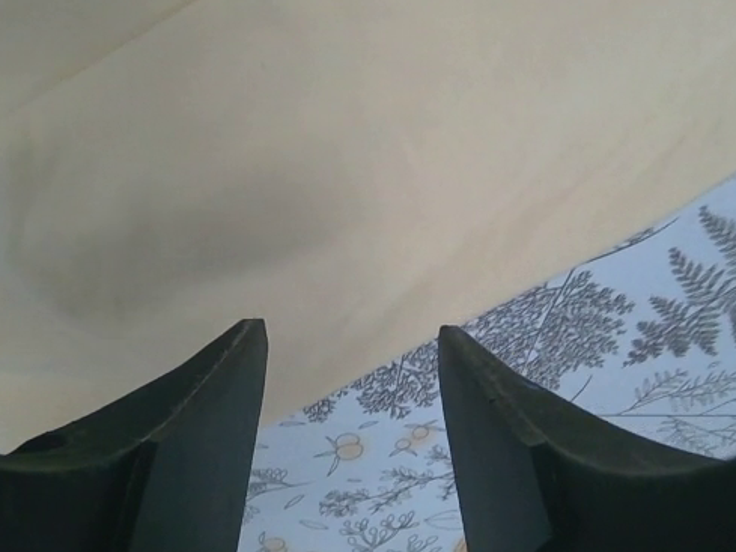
**Question:** From where this photo was taken, how far away is the spot at (258, 223)?
**Answer:** 18.8 cm

**Question:** In this picture, how far from the camera is the spot at (476, 238)?
**Answer:** 20.3 cm

**Question:** What is the direct line distance between the spot at (258, 223) and the spot at (699, 370)?
**Answer:** 19.5 cm

**Question:** Checking: how far is the spot at (577, 239) from my camera right now?
**Answer:** 21.0 cm

**Question:** how far between the spot at (542, 29) and the spot at (577, 239)
**Answer:** 7.4 cm

**Question:** Determine whether the spot at (542, 29) or the spot at (699, 370) is closer to the camera.
**Answer:** The spot at (542, 29)

**Question:** What distance is the spot at (393, 291) from the camera at?
**Answer:** 21.0 cm

**Question:** Is the camera more than 10 cm away from the spot at (125, 184)? Yes or no?
**Answer:** Yes

